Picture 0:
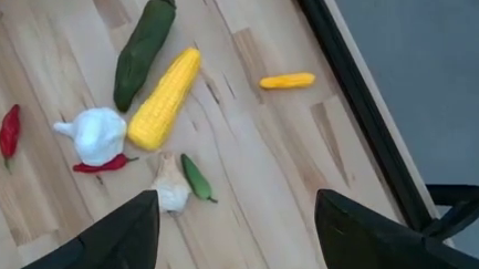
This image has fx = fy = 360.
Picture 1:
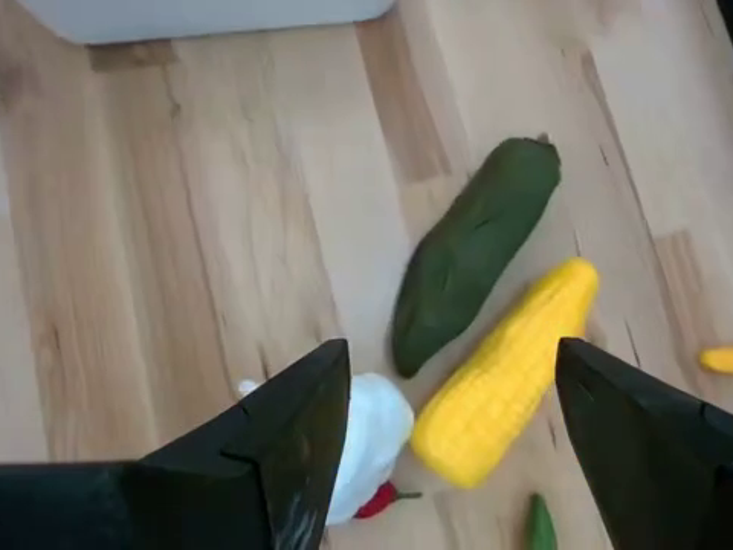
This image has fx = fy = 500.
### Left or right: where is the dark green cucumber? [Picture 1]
right

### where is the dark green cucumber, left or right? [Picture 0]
left

